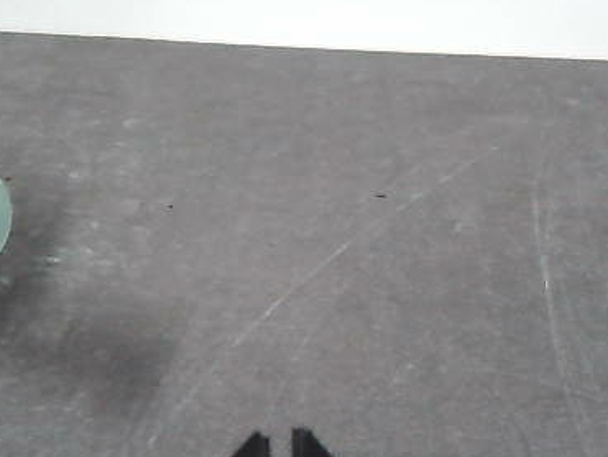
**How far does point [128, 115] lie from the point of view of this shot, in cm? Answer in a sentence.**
The estimated depth of point [128, 115] from the camera is 53.5 centimeters.

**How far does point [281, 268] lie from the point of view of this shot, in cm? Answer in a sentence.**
The estimated depth of point [281, 268] from the camera is 37.8 centimeters.

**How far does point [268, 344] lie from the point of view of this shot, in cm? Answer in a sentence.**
The estimated depth of point [268, 344] from the camera is 32.5 centimeters.

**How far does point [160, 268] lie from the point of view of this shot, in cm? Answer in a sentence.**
The estimated depth of point [160, 268] from the camera is 37.1 centimeters.

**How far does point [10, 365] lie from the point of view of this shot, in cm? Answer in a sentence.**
The estimated depth of point [10, 365] from the camera is 30.1 centimeters.

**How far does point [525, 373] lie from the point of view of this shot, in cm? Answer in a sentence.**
The estimated depth of point [525, 373] from the camera is 31.9 centimeters.

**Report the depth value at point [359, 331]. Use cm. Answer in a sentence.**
Judging by eye, point [359, 331] is 33.7 centimeters from the camera.

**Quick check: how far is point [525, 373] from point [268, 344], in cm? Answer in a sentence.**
Point [268, 344] lies at a distance from point [525, 373] of about 11.1 centimeters.

